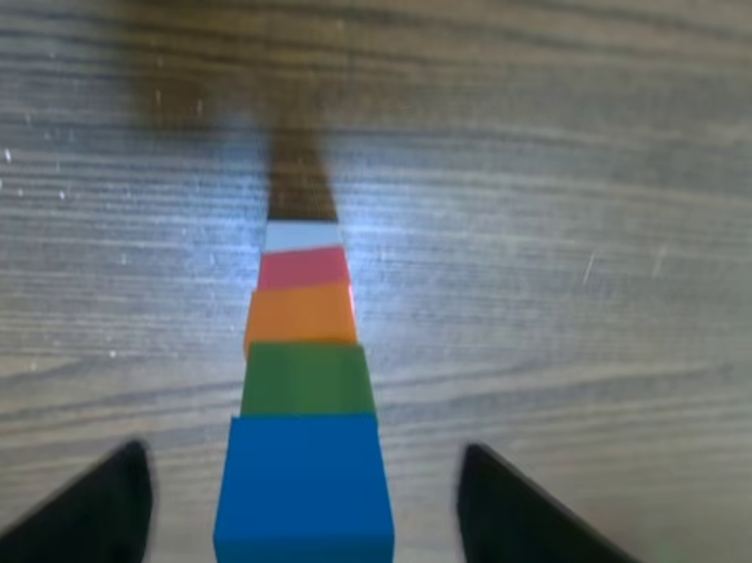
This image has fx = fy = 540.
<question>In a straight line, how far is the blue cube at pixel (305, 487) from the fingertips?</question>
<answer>Estimated at 16mm.</answer>
